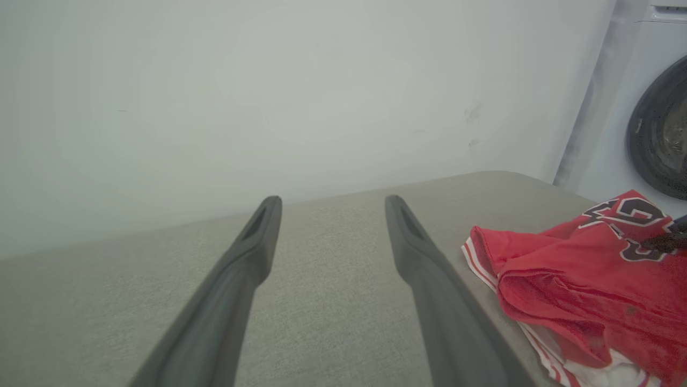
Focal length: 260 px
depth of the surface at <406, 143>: 70.9 cm
